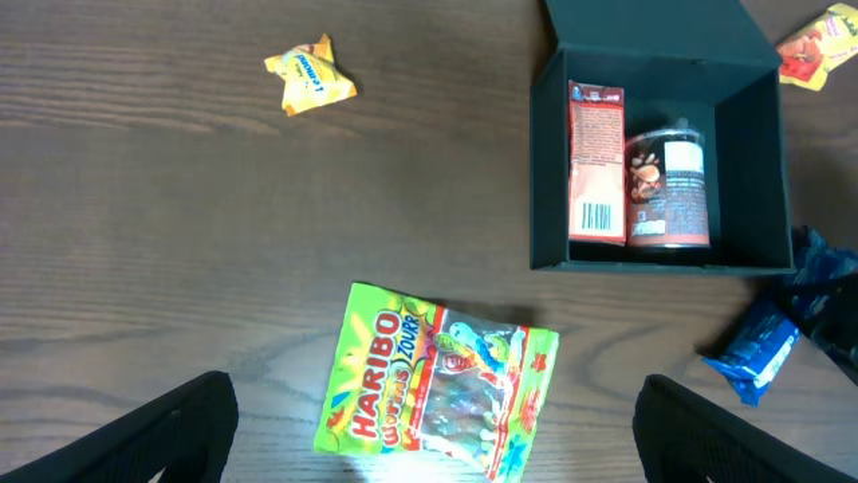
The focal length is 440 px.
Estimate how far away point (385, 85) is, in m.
0.42
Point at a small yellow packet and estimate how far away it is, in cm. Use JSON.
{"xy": [317, 86], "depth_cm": 38.0}
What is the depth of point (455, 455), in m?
0.35
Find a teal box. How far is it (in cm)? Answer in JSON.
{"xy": [684, 51], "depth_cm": 37.1}
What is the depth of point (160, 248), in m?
0.39
